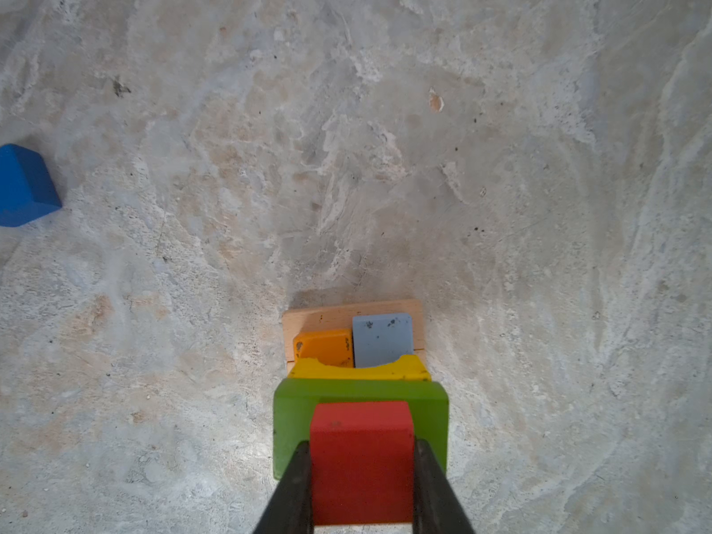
Find the depth of pixel (456, 318). No need to be exact.
Answer:
172 mm
Find the depth of the red cube @ (362, 462). No need to be exact.
Answer:
84 mm
Find the depth of the orange bar @ (322, 346). No need to be exact.
Answer:
145 mm
Find the depth of the light-blue bar @ (382, 337). No need to be exact.
Answer:
144 mm
Find the depth of pixel (390, 442). No need to be exact.
Answer:
84 mm
Find the depth of the dark-blue cube @ (11, 185). No need to be exact.
Answer:
162 mm
Estimate how far from the lens pixel (604, 515) is. No need to be exact.
Answer:
169 mm
